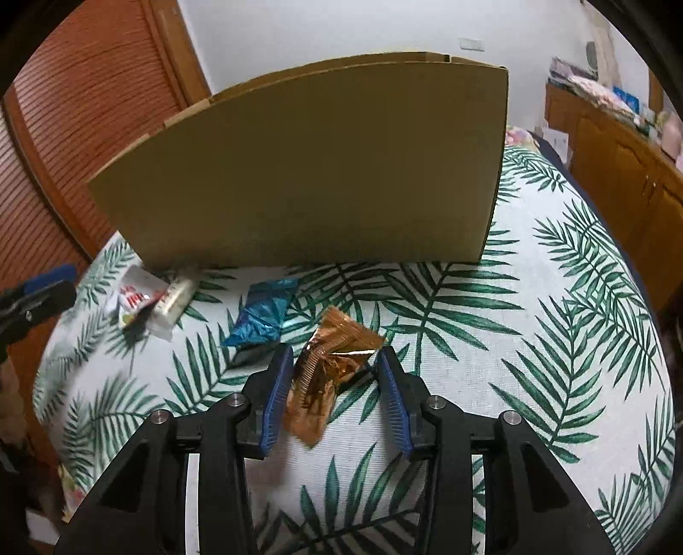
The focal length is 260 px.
1. The copper-foil snack packet at pixel (331, 376) — depth in millimetres? No need to be exact. Don't use digits.
One hundred sixteen millimetres.
2. Estimate the distance between the camera and the cardboard box at pixel (307, 170). In millimetres, please. No need to be exact. Don't use digits.
One hundred twenty-three millimetres.
3. Estimate the real-world distance between the copper-foil snack packet at pixel (331, 376) and the cardboard box at pixel (307, 170). In millimetres, please. No need to be exact. Don't use digits.
One hundred millimetres.
4. Nearer to camera: the spot at (365, 487), or the spot at (392, 234)?
The spot at (365, 487).
5. Find which of the spot at (318, 59) and the spot at (293, 426) lies farther from the camera.
The spot at (318, 59).
6. Could you estimate how far the spot at (348, 191) is from the camera in millimetres? No need to be exact. Don't use digits.
One hundred thirty-one millimetres.
